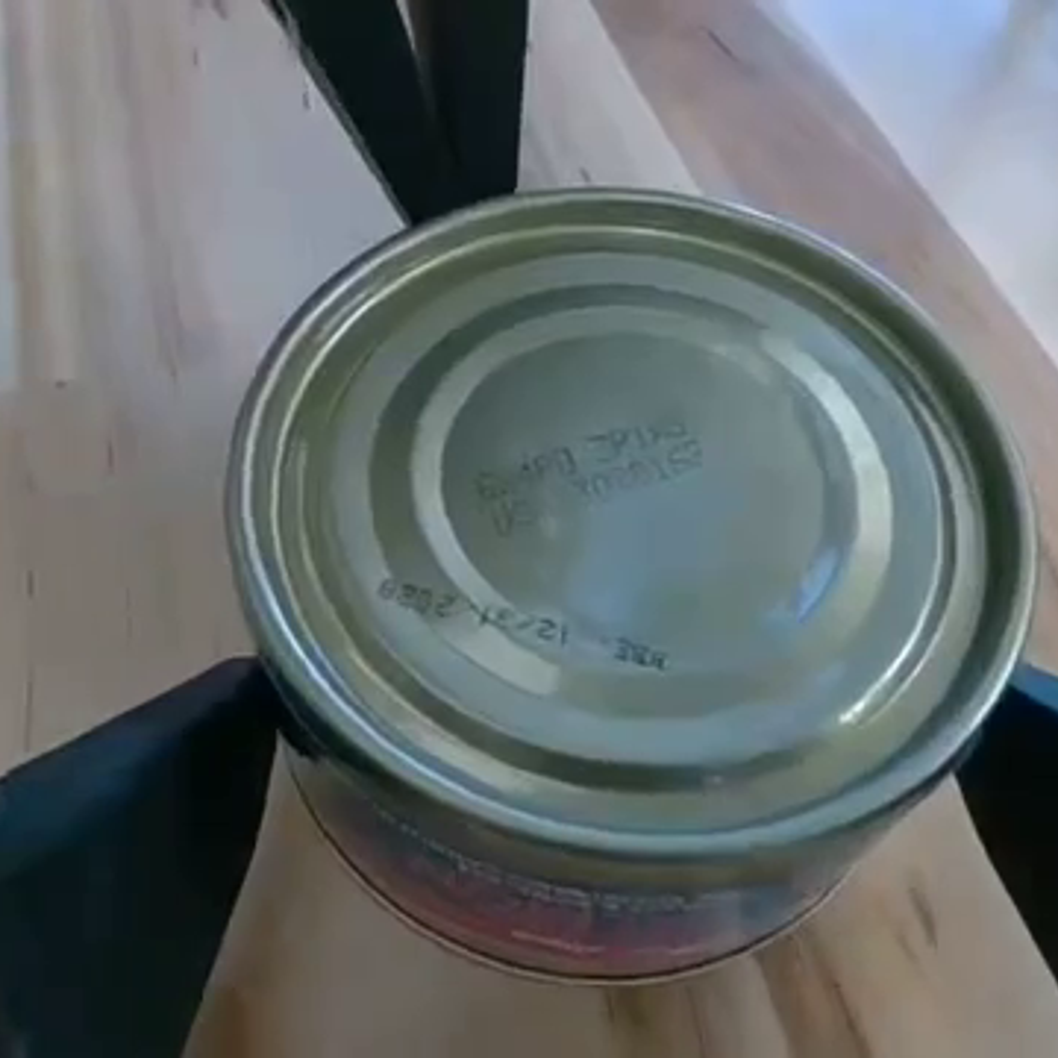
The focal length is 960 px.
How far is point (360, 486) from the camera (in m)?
0.089
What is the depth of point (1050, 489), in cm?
14.7
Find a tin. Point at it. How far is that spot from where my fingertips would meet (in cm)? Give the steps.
Where the fingertips would meet: pixel (621, 692), depth ~ 10.9 cm
Tin: pixel (636, 533), depth ~ 8.8 cm
Ahead = object depth - fingertip depth = 8.8 - 10.9 = -2.1 cm
Right of the fingertips ~ -0.1 cm
Down from the fingertips ~ -1.8 cm
Total distance = sqrt(ahead**2 + right**2 + down**2) = sqrt((-2.1)**2 + (-0.1)**2 + (-1.8)**2) = 2.8 cm
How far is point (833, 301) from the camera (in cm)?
10.1
